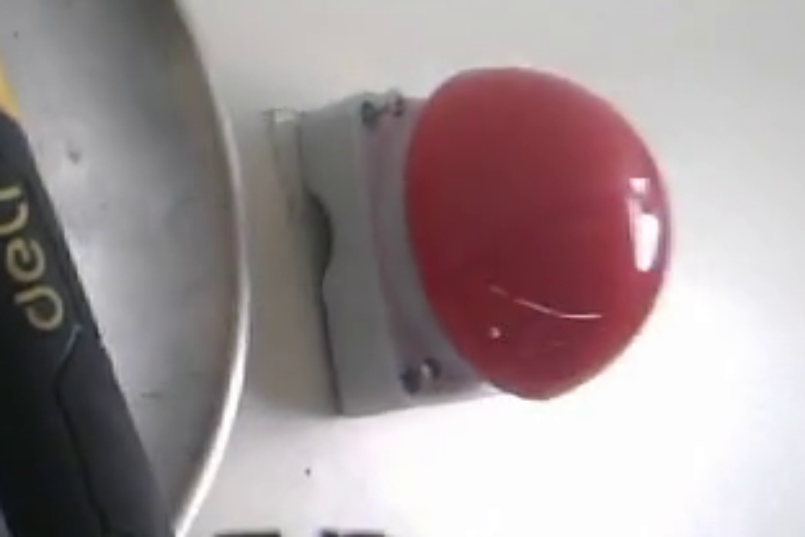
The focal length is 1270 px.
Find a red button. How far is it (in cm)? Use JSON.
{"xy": [535, 189], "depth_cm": 31.2}
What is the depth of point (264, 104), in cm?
33.9
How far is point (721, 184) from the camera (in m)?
0.54
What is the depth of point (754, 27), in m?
0.60
